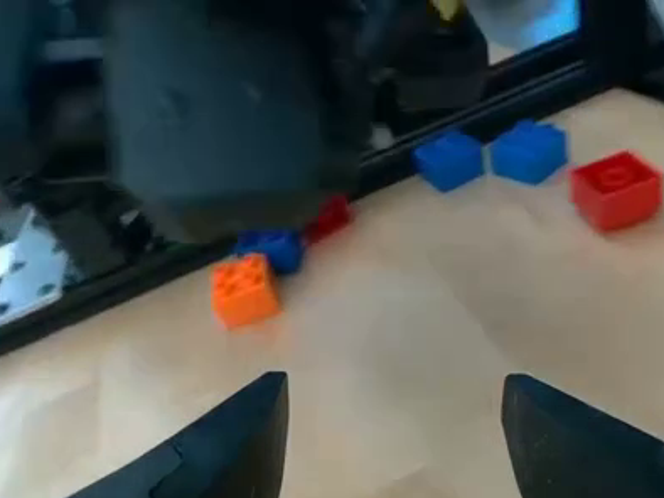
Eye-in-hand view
Q1. the small blue block at pixel 449,157 vs the red cube at pixel 617,186, which is further away
A1. The small blue block.

Q2. What gripper opening do I need for the small blue block at pixel 449,157 (cm)?
A2. About 3.9 centimeters across.

